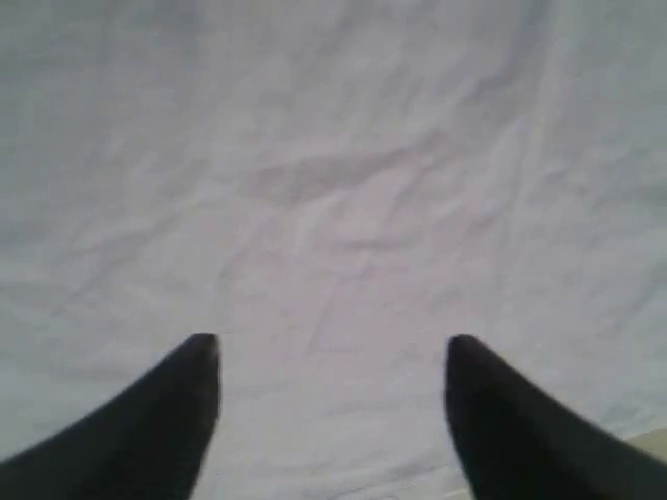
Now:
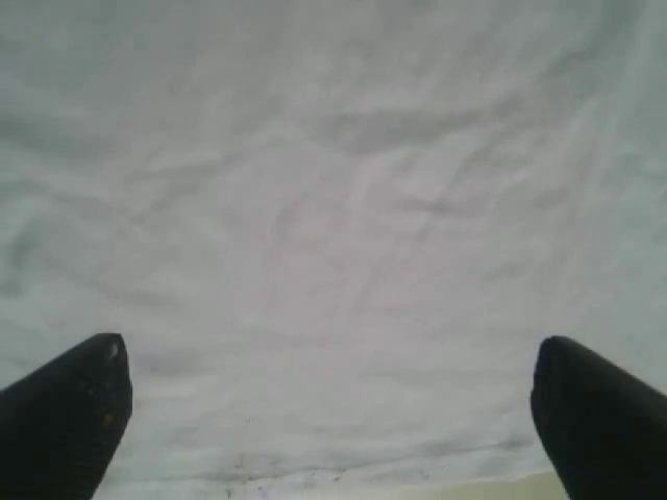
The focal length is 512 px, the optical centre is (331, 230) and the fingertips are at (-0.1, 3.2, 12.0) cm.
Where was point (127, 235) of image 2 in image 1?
[65, 314]
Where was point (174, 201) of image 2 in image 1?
[109, 273]
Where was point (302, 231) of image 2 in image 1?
[246, 285]
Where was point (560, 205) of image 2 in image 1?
[493, 227]
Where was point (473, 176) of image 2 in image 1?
[408, 210]
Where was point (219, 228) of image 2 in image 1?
[159, 294]
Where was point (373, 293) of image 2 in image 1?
[325, 333]
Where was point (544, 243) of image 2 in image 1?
[481, 264]
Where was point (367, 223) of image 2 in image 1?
[308, 269]
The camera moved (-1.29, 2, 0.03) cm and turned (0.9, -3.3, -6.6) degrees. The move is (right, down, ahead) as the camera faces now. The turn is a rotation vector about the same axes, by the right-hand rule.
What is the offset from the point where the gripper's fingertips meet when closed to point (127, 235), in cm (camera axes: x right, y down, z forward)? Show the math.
In image 1: (65, 314)
Lens distortion: small
Without the rotation = (65, 314) rotated by (-0.9, 3.3, 6.6) degrees = (93, 291)
Shift in y = 291 - 235 = 56 px
Pixels from centre = 291 - 230 = 61 px
Depth = (focal length * move down - pixels from centre * move ahead) / shift = (512 * 2 - 61 * 0.03) / 56 = (1024 - 1.83) / 56 = 1022.17 / 56 = 18.3 cm
Right of the camera = (x - centre x) * depth / focal length = (127 - 331) * 18.3 / 512 = -7.3 cm
Down from the camera = (y - centre y) * depth / focal length = (235 - 230) * 18.3 / 512 = 0.2 cm
From the fingertips = (right, down, depth) - fingertips = (-7.3, 0.2, 18.3) - (-0.1, 3.2, 12.0) = (-7.2, -3.0, 6.3) cm
Would the fingertips close on that exact spot? no
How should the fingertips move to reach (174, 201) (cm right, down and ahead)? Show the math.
In image 1: (109, 273)
Lens distortion: small
Without the rotation = (109, 273) rotated by (-0.9, 3.3, 6.6) degrees = (139, 256)
Shift in y = 256 - 201 = 55 px
Pixels from centre = 256 - 230 = 26 px
Depth = (focal length * move down - pixels from centre * move ahead) / shift = (512 * 2 - 26 * 0.03) / 55 = (1024 - 0.78) / 55 = 1023.22 / 55 = 18.6 cm
Right of the camera = (x - centre x) * depth / focal length = (174 - 331) * 18.6 / 512 = -5.7 cm
Down from the camera = (y - centre y) * depth / focal length = (201 - 230) * 18.6 / 512 = -1.1 cm
From the fingertips = (right, down, depth) - fingertips = (-5.7, -1.1, 18.6) - (-0.1, 3.2, 12.0) = (-5.6, -4.3, 6.6) cm
Would the fingertips close on that exact spot? no
